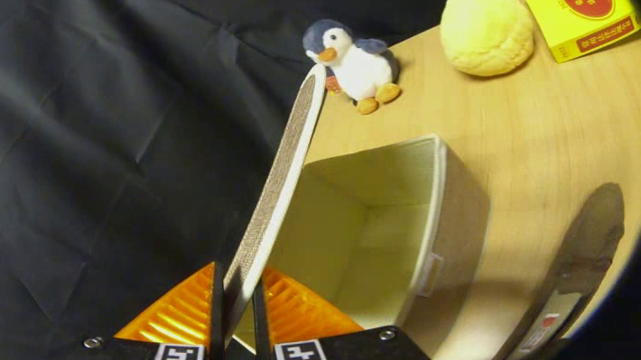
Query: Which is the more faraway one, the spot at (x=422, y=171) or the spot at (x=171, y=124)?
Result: The spot at (x=171, y=124), by depth.
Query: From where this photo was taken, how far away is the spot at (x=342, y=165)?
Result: I'd estimate 33.8 cm.
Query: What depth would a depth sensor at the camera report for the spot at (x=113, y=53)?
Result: 65.9 cm, roughly.
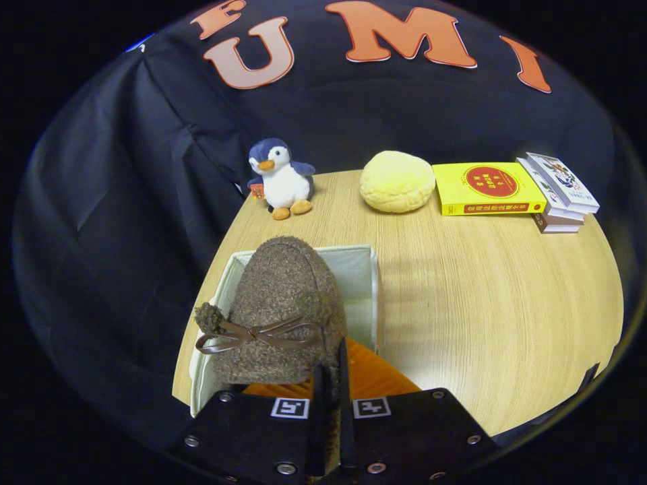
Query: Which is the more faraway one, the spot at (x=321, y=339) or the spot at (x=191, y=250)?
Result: The spot at (x=191, y=250), by depth.
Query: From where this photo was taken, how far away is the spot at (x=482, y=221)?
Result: I'd estimate 38.9 cm.
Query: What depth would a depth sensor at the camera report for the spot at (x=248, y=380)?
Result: 8.9 cm, roughly.
